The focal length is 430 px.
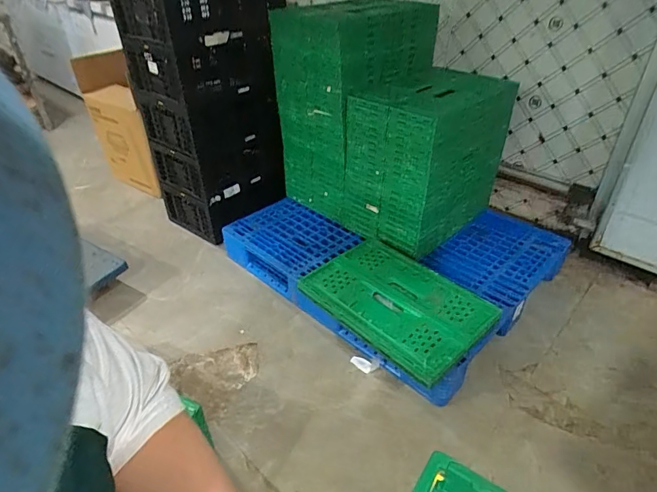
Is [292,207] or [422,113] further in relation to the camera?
[292,207]

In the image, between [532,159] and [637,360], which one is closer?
[637,360]

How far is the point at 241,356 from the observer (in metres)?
1.57

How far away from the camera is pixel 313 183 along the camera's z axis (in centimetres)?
203.1

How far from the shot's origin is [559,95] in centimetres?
164.1

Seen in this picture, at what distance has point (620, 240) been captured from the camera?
1.69 m

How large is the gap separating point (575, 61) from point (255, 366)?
1589 mm

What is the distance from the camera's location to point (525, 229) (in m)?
1.82

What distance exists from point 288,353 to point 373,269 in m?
0.44

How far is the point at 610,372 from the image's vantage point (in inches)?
56.39

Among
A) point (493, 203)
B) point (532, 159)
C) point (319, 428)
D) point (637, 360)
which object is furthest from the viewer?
point (493, 203)

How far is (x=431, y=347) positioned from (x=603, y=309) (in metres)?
0.81

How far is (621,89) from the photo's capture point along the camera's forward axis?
1.53 meters

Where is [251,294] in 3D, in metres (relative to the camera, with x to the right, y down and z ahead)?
(-0.328, 0.205, 1.833)

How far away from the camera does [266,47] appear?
211.0cm

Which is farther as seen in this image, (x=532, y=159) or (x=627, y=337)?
(x=532, y=159)

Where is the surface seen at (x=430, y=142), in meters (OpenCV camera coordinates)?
(0.343, -0.347, 1.438)

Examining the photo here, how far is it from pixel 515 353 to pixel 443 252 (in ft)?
1.49

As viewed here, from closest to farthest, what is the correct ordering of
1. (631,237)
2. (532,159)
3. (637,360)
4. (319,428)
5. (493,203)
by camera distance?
(319,428)
(637,360)
(631,237)
(532,159)
(493,203)

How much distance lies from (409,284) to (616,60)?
1.04m

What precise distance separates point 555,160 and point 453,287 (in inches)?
31.87

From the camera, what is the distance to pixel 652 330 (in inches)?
61.54

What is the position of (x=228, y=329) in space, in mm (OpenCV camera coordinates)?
(-397, 330, 1699)
